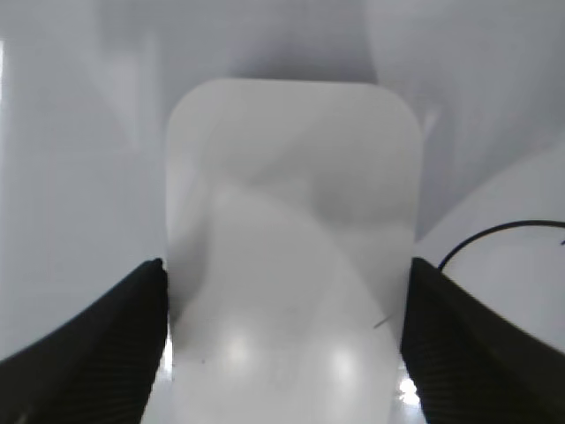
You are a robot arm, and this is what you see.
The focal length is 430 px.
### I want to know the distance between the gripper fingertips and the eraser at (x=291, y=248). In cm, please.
approx 1.5 cm

